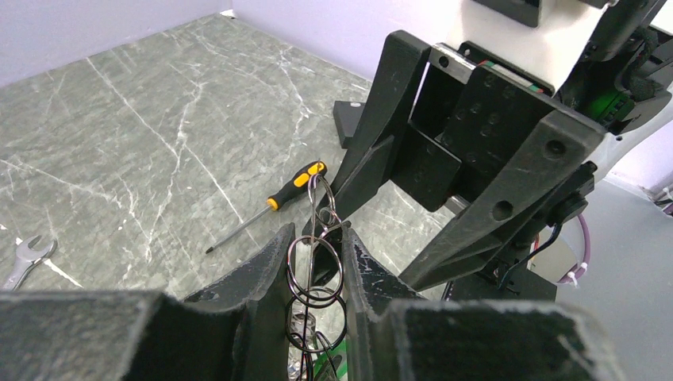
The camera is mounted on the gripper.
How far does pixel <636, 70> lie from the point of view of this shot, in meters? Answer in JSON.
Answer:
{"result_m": 0.215}
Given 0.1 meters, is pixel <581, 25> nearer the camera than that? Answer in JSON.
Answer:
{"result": false}
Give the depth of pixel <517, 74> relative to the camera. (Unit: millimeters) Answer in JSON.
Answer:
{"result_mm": 153}
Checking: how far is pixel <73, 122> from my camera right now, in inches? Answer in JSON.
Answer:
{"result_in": 19.5}
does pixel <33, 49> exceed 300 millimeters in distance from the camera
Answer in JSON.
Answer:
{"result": true}
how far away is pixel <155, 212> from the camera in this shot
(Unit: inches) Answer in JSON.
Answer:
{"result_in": 16.5}
